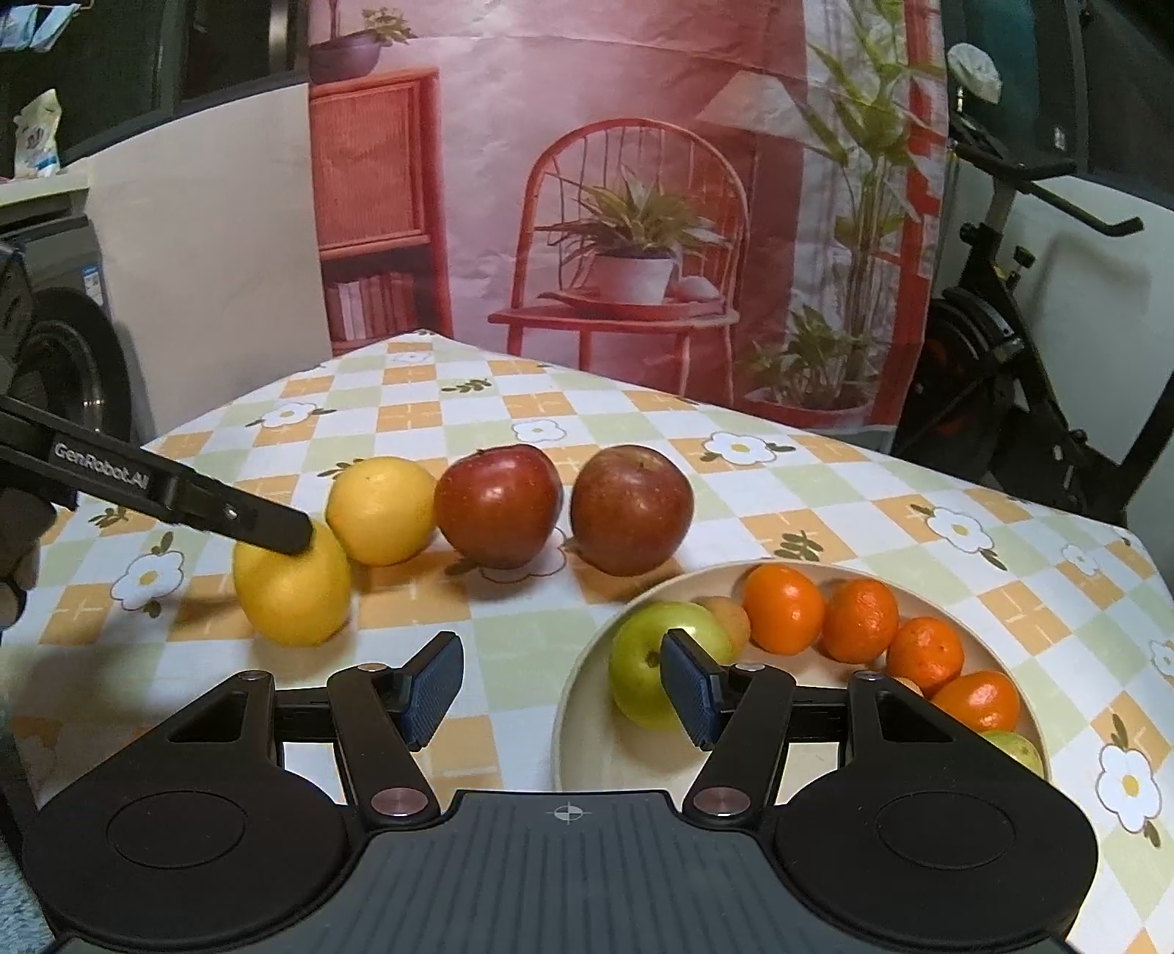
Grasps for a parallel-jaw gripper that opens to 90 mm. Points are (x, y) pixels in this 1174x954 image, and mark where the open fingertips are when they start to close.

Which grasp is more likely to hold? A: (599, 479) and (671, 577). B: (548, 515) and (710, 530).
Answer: A

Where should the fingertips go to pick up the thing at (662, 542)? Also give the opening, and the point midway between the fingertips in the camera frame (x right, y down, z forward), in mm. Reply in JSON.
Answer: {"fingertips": [[558, 555], [707, 505]], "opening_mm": 89, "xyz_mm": [37, 8, 266]}

